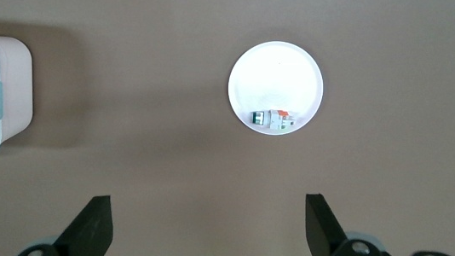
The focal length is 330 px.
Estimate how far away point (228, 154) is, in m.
0.685
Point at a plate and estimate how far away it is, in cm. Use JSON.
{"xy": [276, 76], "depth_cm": 65.7}
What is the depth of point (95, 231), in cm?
13.1
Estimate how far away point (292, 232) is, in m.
0.703
